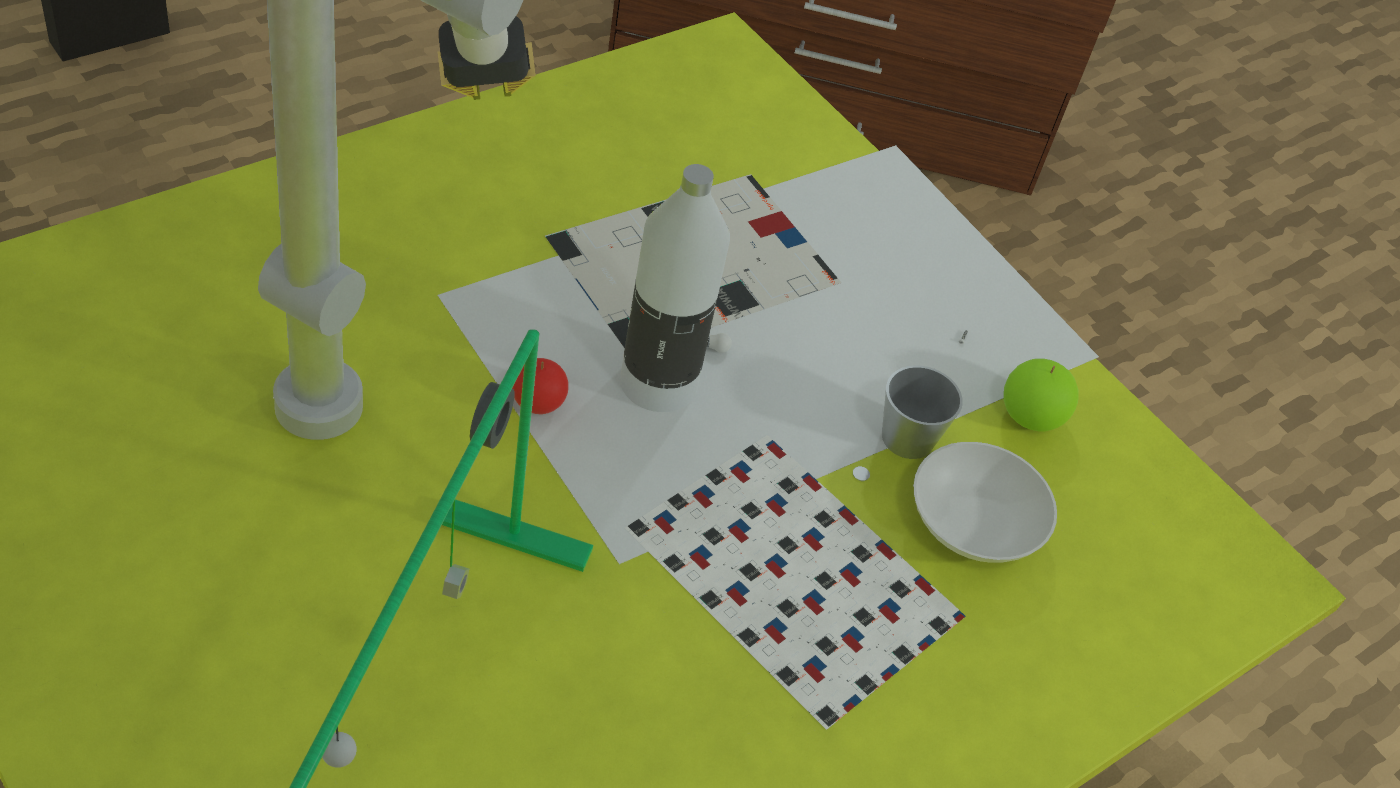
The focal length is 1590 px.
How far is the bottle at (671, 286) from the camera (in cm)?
162.8
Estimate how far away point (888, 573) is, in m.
1.660
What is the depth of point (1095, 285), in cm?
298.3
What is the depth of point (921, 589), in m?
1.653
